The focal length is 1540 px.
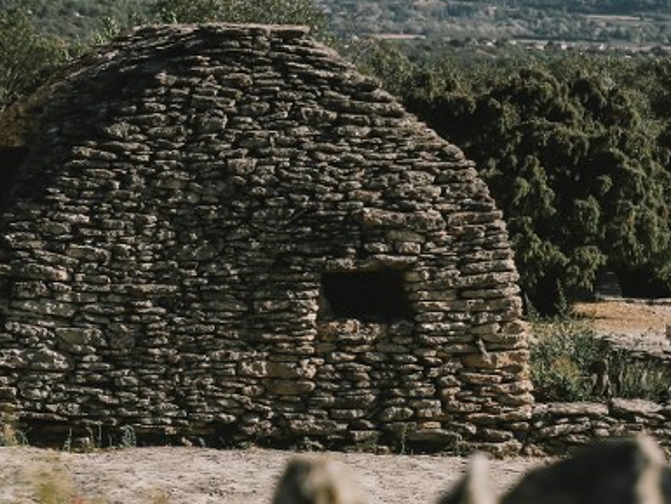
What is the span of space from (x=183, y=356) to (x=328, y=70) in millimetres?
3528

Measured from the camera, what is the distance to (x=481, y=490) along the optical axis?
12.4 ft

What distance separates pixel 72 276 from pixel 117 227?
0.72 m

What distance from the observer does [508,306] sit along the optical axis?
1747 centimetres

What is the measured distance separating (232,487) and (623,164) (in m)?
23.7

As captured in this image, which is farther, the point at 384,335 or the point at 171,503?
the point at 384,335

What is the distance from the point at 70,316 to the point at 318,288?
8.87ft

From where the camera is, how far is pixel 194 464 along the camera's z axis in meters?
15.4

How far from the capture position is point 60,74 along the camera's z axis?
19.7 m

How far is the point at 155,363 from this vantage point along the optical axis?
16.6 m

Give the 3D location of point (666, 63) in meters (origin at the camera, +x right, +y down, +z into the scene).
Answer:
(12.51, -7.21, 60.82)

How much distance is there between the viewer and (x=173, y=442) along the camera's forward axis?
16716 millimetres

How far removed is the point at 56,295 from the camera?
16.3 m

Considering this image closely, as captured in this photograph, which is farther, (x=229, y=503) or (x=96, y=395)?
(x=96, y=395)

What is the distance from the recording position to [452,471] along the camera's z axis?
627 inches

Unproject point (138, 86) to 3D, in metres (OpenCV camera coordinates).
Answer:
(-2.15, -1.81, 16.74)

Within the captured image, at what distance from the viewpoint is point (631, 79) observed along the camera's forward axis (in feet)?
217

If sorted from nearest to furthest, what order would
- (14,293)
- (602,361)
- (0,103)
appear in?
(14,293)
(602,361)
(0,103)

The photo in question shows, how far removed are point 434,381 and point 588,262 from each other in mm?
18488

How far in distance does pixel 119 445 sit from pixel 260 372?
1724 millimetres

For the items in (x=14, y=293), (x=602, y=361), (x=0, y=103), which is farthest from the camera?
(x=0, y=103)

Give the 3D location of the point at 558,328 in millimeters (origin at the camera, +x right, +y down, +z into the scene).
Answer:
(3329, 1151, 24000)
